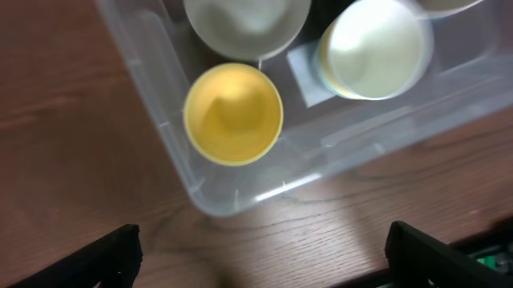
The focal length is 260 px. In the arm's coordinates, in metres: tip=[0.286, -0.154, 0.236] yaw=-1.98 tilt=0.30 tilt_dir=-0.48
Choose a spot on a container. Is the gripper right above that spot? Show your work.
Container: at (341, 132)
Where the gripper would land: (253, 165)
Error right in the picture ≈ 0.113 m
Error up in the picture ≈ 0.014 m
Picture right, in the arm's axes = (cos(yaw), sin(yaw)) = (cos(-1.98), sin(-1.98)) = (-0.398, -0.917)
Picture up, in the arm's axes = (-sin(yaw), cos(yaw)) = (0.917, -0.398)
Move = error right · picture right + error up · picture up = 0.113 · (-0.398, -0.917) + 0.014 · (0.917, -0.398) = (-0.032, -0.109) m
Goal = tip + move = (0.286, -0.154) + (-0.032, -0.109) = (0.254, -0.263) m
Length of the move = √((-0.032)² + (-0.109)²) = 0.114 m
Lined up (within 0.02 m)? 0.114 ≥ 0.02, so no
